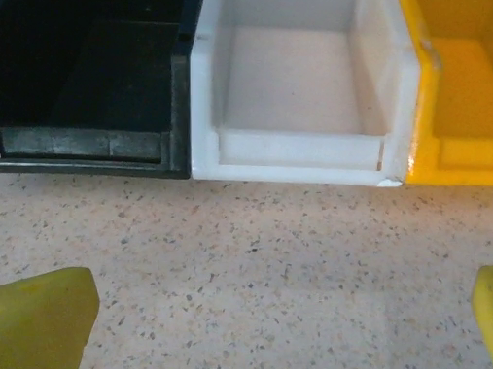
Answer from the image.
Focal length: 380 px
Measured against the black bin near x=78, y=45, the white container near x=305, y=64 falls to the right in the image.
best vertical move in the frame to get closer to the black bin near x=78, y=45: up
